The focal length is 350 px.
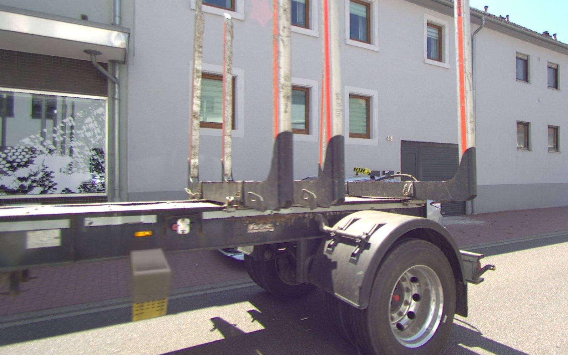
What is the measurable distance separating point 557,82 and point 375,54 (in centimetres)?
1748

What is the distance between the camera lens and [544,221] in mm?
10079

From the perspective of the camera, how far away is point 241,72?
4.43m

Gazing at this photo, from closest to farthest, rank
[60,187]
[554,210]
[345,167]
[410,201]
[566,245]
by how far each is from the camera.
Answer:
[345,167] → [60,187] → [410,201] → [566,245] → [554,210]

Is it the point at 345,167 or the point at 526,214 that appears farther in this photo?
the point at 526,214

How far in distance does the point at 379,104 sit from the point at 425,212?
4.16 ft

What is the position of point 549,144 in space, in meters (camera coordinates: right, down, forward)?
(12.20, -1.45, 15.23)

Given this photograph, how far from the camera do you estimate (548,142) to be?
15208mm

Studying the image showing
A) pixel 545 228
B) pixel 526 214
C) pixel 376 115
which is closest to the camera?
pixel 376 115

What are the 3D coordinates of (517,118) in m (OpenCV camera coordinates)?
(9.62, -2.33, 13.72)

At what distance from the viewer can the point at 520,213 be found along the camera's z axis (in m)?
11.7

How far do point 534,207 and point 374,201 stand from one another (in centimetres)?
1391

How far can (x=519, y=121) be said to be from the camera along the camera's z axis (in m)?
14.2

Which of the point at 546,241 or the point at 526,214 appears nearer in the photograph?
the point at 546,241

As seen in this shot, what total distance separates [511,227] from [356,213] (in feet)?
26.5

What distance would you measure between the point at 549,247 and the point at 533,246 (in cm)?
28

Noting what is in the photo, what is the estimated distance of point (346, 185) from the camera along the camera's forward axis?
2375mm

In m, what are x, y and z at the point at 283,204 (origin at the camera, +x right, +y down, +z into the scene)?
(0.01, 0.22, 2.94)

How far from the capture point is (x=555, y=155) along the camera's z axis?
15004 millimetres

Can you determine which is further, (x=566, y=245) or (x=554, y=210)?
(x=554, y=210)

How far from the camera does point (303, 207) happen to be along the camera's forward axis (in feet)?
10.1

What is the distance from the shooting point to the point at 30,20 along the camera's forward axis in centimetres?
155

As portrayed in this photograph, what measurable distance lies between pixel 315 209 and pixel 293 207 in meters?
0.20
